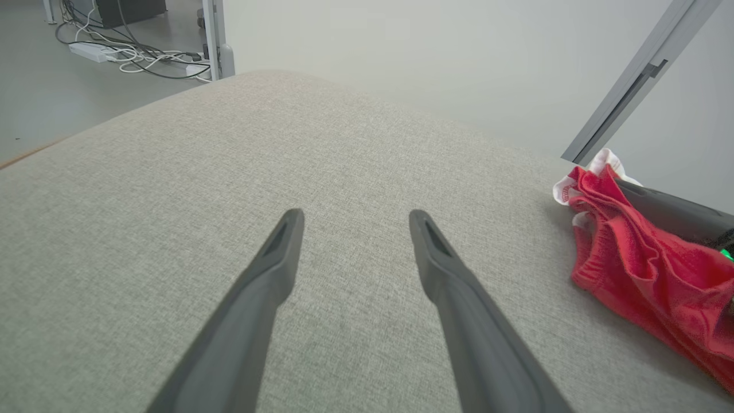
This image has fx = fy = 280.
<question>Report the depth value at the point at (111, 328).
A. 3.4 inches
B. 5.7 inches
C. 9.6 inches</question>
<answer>B</answer>
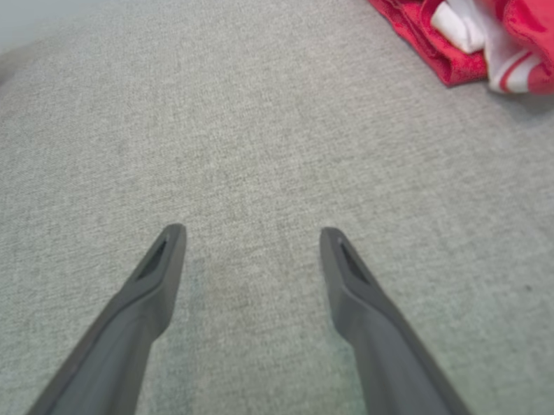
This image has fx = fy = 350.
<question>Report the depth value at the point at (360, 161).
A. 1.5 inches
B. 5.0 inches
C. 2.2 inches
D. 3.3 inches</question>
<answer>B</answer>
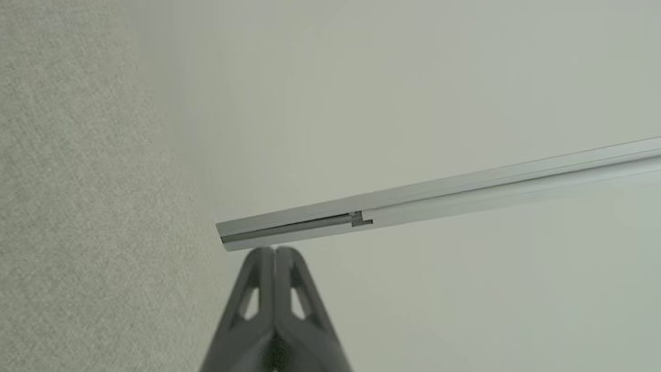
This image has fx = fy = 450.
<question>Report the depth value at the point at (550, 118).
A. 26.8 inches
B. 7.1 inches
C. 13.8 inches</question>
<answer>A</answer>
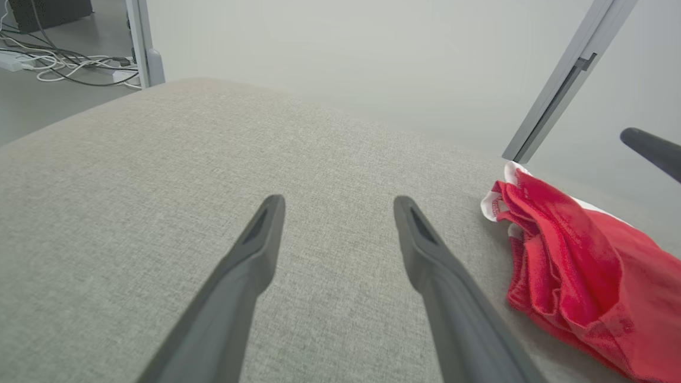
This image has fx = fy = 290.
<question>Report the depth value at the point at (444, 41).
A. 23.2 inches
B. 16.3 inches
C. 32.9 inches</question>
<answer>A</answer>
